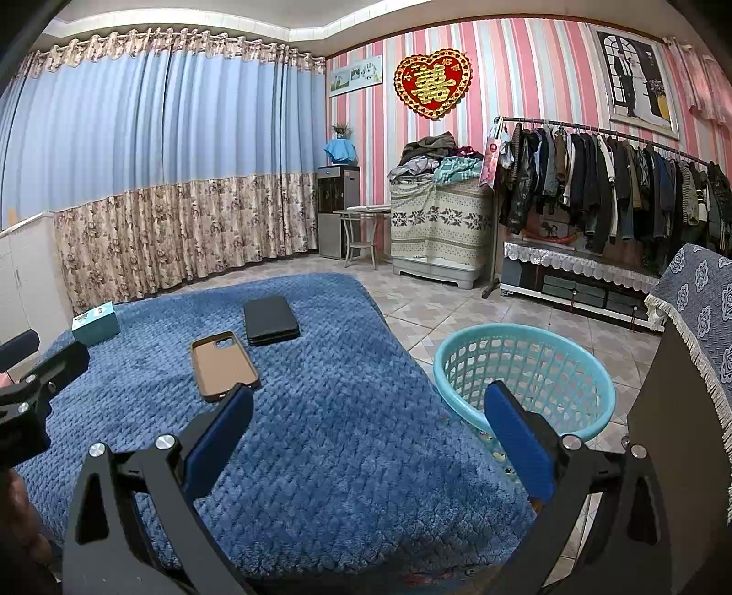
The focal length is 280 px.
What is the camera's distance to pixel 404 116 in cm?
236.1

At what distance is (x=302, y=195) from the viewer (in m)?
2.935

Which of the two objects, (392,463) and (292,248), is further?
(292,248)

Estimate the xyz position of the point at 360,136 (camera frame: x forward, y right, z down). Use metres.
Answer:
(2.739, -0.075, -1.807)

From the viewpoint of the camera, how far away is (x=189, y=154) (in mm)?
1890

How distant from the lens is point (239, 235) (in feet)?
8.434

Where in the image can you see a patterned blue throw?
[705,311]

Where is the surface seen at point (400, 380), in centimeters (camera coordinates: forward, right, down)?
(30.6, 3.7, 9.0)

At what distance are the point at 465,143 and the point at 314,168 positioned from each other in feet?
5.581

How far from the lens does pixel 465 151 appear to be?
198.2cm

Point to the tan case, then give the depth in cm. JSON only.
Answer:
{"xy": [223, 365], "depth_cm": 32.1}

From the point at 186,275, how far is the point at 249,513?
263.1 cm

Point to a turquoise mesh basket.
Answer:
(522, 380)

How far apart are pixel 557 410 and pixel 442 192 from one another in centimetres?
188.6

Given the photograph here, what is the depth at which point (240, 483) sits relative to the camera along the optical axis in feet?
0.579

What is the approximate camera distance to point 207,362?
1.067ft

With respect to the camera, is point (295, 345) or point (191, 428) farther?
point (295, 345)

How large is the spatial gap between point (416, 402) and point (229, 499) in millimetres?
197

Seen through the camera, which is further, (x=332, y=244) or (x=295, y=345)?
(x=332, y=244)

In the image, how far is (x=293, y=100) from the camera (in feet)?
8.144
